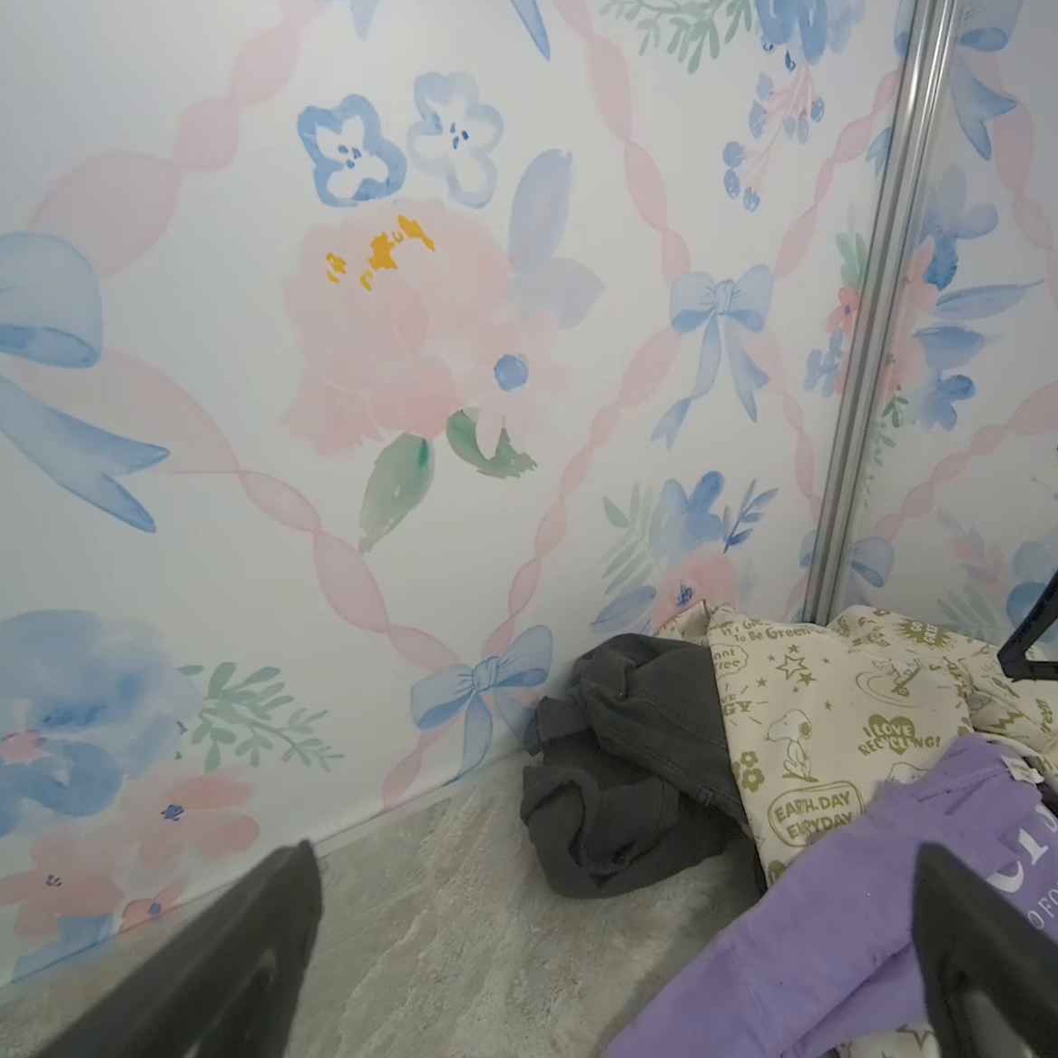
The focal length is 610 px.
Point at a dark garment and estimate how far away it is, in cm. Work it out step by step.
Position in the image: (632, 806)
Edge pixels: (597, 647), (647, 883)
Size in the image = sqrt((647 - 597)**2 + (883 - 647)**2) = 241 px
Physical size ~ 18.2 cm
Distance from the camera = focal length * physical size / size in the image = 610 * 18.2 / 241 = 46.1 cm
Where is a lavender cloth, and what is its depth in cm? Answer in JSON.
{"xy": [808, 976], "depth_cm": 35.0}
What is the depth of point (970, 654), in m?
0.58
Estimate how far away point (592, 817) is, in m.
0.41
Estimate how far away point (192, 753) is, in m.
0.42
